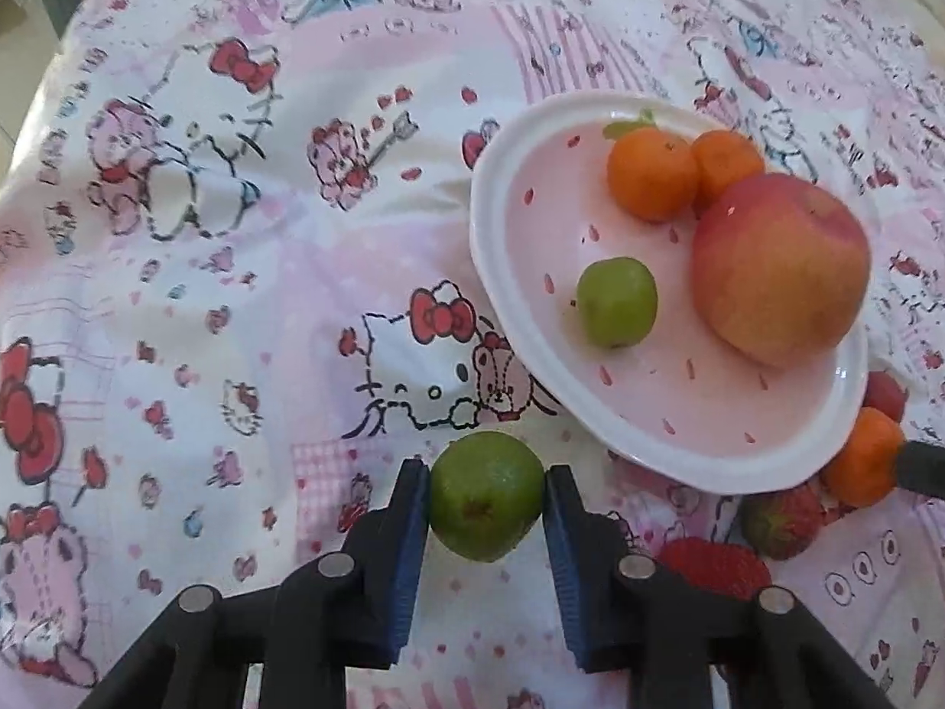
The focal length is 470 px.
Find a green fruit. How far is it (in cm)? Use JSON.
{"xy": [487, 482], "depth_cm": 11.0}
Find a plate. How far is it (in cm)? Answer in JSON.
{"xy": [678, 403], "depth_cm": 17.3}
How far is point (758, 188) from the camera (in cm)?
15.2
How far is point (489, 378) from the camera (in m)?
0.161
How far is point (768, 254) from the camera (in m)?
0.142
